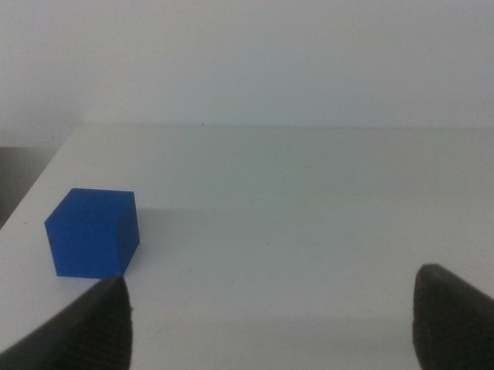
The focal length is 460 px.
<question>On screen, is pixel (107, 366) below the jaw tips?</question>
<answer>yes</answer>
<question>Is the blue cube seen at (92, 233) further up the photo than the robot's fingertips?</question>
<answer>yes</answer>
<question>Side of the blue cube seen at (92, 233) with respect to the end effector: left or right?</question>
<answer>left</answer>
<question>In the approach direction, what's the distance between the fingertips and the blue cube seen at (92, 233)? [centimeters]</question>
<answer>20.8</answer>
